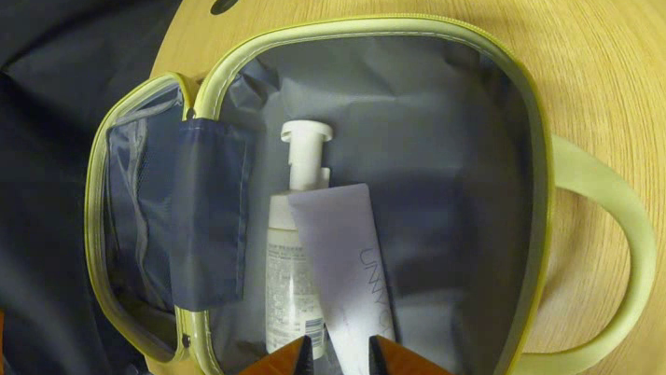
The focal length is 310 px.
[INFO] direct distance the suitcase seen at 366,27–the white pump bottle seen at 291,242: 15.8 cm.
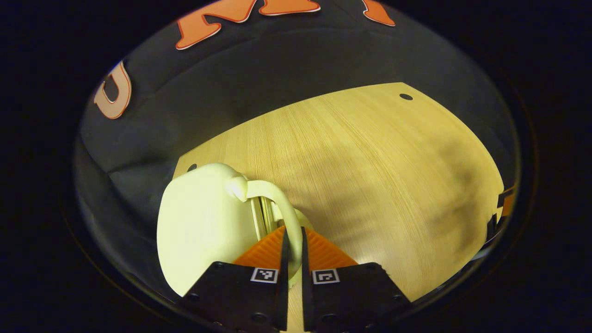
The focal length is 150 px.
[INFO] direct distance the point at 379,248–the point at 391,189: 11.6 cm.
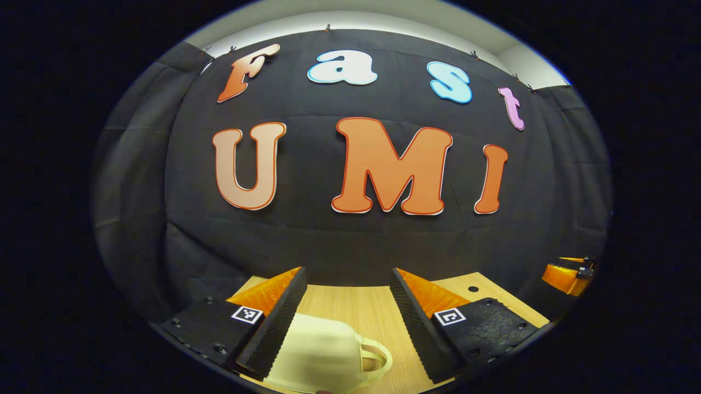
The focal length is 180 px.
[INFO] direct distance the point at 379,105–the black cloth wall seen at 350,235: 40.4 cm.
